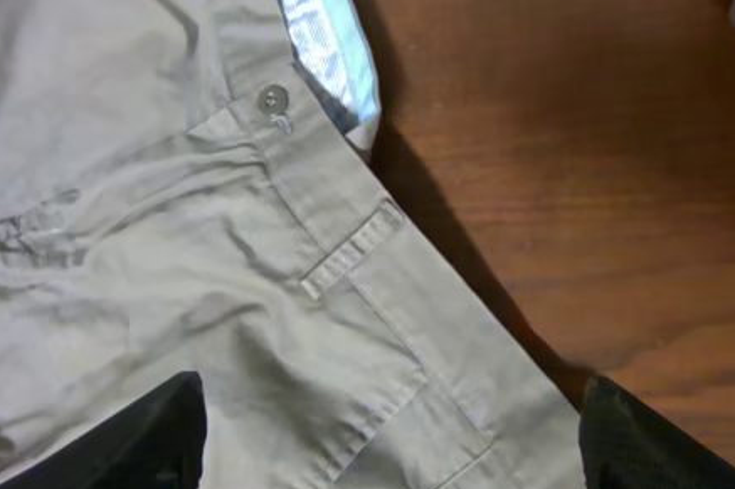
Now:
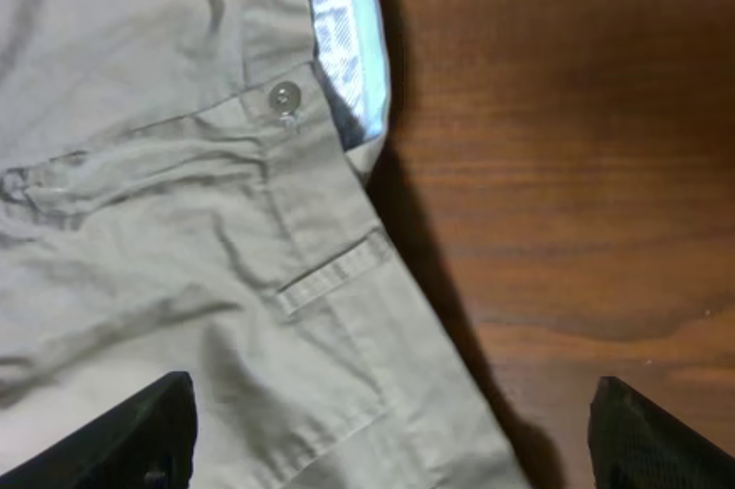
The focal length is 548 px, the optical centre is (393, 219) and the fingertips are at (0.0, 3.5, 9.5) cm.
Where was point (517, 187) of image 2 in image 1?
[478, 226]
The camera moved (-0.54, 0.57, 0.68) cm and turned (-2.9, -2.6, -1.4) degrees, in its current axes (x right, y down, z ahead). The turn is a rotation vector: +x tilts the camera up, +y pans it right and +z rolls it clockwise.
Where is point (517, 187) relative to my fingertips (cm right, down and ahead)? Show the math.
In image 1: (478, 226)
Lens distortion: small
Corrected for the turn = (478, 226) rotated by (2.9, 2.6, 1.4) degrees = (504, 201)
Disparity in y = 201 - 187 = 14 px
Pixels from centre = 201 - 219 = -18 px
Depth = (focal length * move down - pixels from centre * move ahead) / disparity = (548 * 0.57 - (-18) * 0.68) / 14 = (312.36 - (-12.24)) / 14 = 324.6 / 14 = 23.2 cm
Right of the camera = (x - centre x) * depth / focal length = (517 - 393) * 23.2 / 548 = 5.2 cm
Down from the camera = (y - centre y) * depth / focal length = (187 - 219) * 23.2 / 548 = -1.4 cm
Offset = (right, down, depth) - fingertips = (5.2, -1.4, 23.2) - (0.0, 3.5, 9.5) = (5.2, -4.9, 13.7) cm
Between the fingers? no
